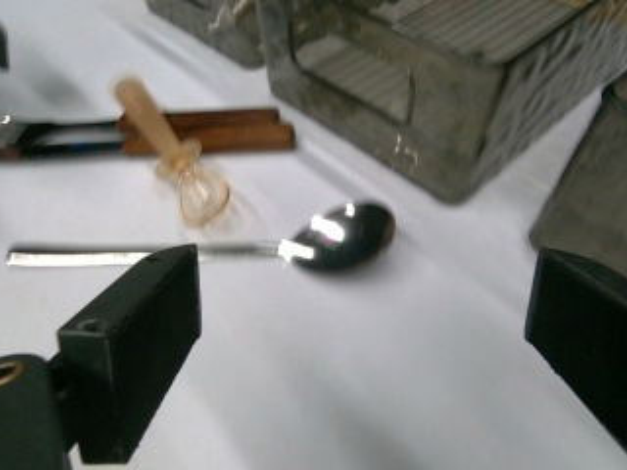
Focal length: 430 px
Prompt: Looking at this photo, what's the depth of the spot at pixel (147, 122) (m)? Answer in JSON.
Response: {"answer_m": 0.233}

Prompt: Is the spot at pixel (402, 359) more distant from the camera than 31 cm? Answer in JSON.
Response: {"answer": false}

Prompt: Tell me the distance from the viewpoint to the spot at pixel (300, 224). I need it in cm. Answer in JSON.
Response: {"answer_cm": 20.8}

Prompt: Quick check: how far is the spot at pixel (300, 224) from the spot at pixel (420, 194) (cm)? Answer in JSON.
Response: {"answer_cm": 6.2}

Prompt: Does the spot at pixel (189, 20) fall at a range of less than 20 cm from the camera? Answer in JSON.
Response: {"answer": false}

